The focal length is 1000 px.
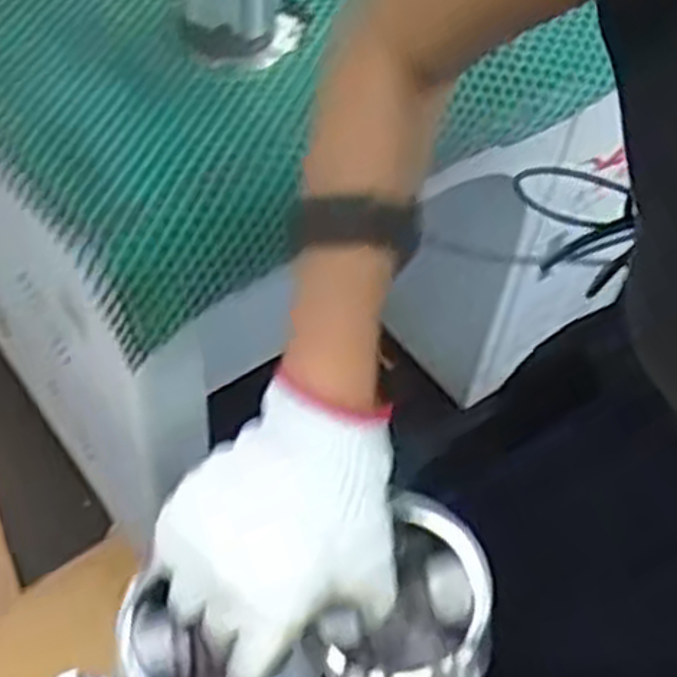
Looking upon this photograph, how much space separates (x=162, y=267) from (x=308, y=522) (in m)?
0.327

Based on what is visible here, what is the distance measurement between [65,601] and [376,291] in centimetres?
57.2

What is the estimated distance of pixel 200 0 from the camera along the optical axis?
2.624 ft

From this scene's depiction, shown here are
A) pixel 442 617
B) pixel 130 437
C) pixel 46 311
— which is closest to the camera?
pixel 442 617

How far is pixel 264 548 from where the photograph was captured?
0.447m

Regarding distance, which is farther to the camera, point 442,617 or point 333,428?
point 442,617

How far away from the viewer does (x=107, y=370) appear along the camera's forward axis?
1.068 meters

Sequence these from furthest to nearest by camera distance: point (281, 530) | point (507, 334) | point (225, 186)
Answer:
point (507, 334) → point (225, 186) → point (281, 530)

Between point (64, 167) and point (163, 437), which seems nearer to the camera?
point (64, 167)

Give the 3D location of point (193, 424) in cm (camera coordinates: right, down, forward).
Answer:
(-17.1, 10.0, 116.8)

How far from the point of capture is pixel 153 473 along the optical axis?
117.3cm

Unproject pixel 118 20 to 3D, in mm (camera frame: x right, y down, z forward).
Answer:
(-193, -279, 855)

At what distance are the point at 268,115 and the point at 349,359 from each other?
1.211 feet

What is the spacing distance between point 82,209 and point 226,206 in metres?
0.108

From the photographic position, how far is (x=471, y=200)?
1.017 metres

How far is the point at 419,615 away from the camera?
0.529 m

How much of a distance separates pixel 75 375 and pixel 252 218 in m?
0.413

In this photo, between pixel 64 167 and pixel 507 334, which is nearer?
pixel 64 167

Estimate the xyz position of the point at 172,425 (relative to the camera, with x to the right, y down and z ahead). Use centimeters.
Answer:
(-19.4, 10.1, 115.4)

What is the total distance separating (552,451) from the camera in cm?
56.9

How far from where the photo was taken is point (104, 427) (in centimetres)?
112.2

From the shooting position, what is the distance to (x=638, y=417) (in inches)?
20.75

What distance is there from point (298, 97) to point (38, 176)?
217 millimetres
